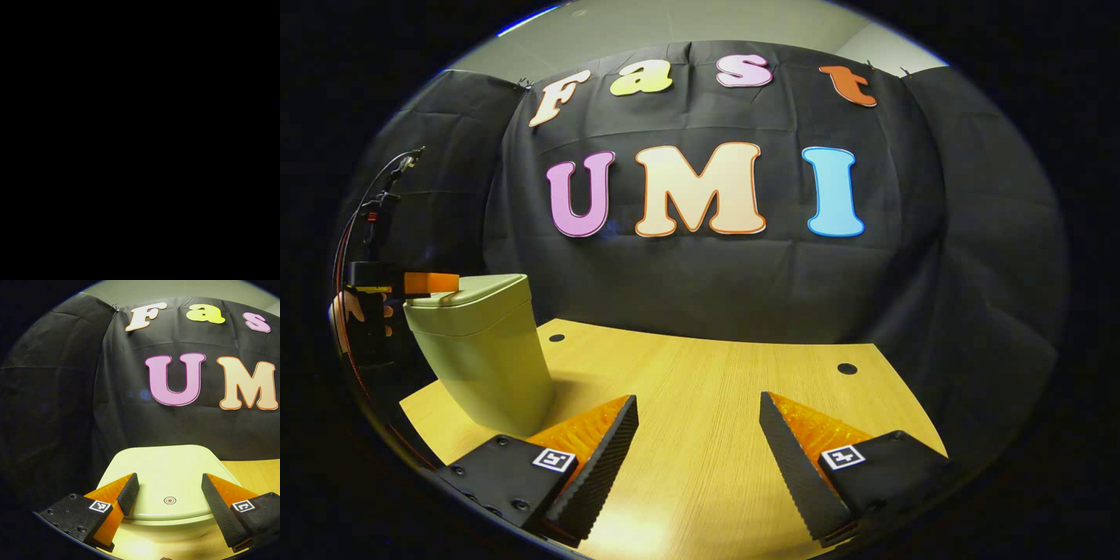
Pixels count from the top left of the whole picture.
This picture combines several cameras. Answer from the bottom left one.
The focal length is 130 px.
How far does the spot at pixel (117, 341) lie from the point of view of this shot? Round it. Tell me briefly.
Roughly 58 centimeters.
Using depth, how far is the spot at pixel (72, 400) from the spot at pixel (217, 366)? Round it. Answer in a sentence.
That's roughly 69 centimeters.
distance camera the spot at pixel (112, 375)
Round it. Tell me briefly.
Roughly 65 centimeters.
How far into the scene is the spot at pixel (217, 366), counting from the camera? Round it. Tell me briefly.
Around 40 centimeters.
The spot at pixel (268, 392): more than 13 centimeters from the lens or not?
Yes.
